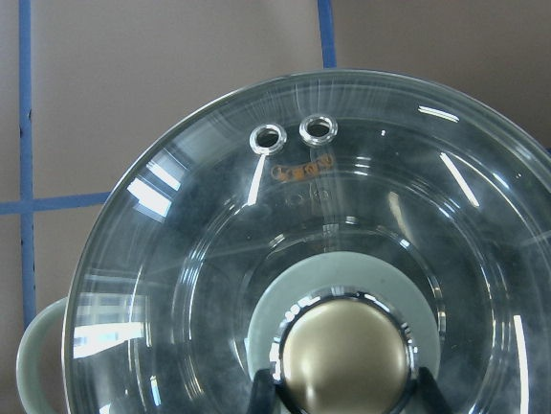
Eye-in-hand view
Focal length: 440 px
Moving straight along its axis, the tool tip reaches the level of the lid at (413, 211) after 5 cm.
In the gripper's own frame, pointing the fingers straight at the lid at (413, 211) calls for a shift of 4 cm to the right and 6 cm up.
